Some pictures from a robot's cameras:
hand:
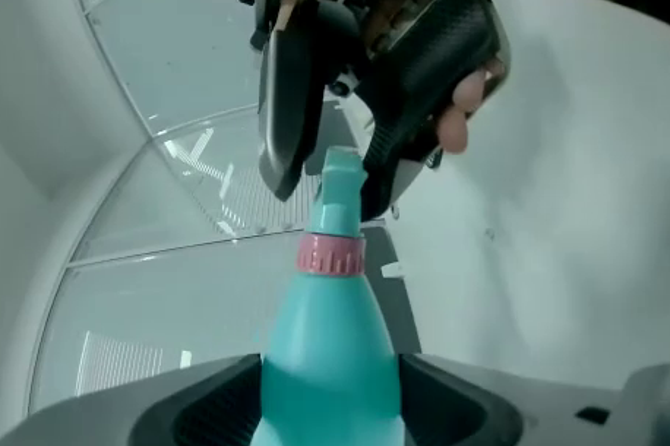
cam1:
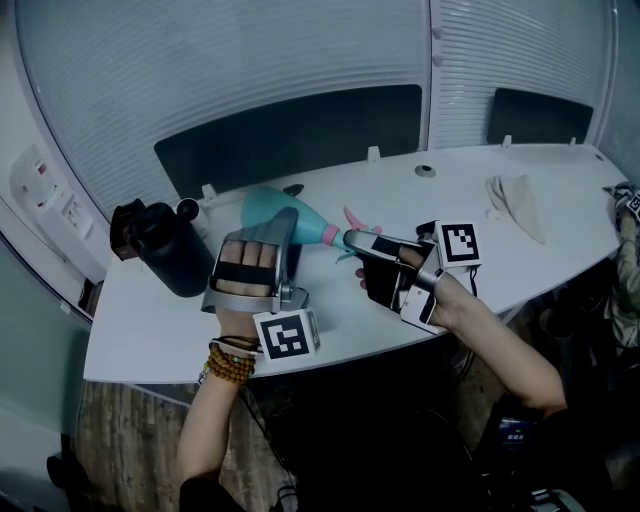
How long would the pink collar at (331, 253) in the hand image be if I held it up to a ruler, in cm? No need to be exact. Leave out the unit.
2

